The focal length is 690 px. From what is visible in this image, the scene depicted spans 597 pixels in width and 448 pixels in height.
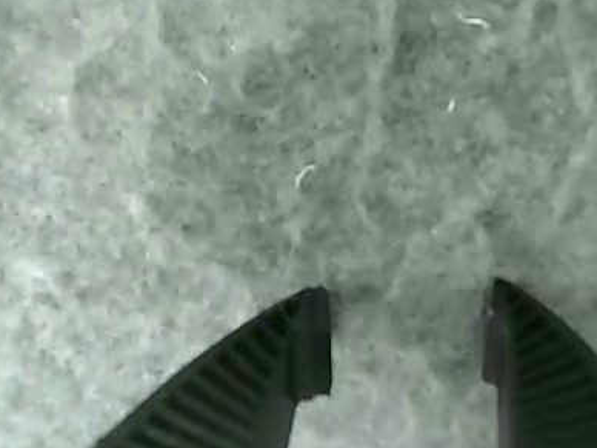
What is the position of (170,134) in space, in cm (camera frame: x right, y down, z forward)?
(-2.1, -1.4, 11.4)

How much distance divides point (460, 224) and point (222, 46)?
0.156ft

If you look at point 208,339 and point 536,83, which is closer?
point 536,83

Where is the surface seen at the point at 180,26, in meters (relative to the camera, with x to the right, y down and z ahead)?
(-0.018, -0.030, 0.108)

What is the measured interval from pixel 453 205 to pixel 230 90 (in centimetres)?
4.0

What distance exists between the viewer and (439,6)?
102 mm

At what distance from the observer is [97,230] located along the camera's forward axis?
12.1 cm

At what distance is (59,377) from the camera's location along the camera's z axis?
5.15 inches

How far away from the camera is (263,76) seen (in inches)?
4.29

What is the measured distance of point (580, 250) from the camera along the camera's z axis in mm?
111

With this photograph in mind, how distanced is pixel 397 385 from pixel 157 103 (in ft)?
0.207

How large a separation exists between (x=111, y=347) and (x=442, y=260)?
6.0cm

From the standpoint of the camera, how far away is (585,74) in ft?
0.336

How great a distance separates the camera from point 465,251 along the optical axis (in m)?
0.114

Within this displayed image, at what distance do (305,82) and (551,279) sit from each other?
5.2 centimetres

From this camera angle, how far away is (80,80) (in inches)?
4.44

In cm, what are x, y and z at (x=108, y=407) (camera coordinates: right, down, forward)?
(-3.4, 3.3, 13.2)

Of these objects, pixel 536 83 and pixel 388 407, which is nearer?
pixel 536 83

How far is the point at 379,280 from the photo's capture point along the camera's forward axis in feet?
0.386

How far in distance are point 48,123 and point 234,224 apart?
0.033 metres
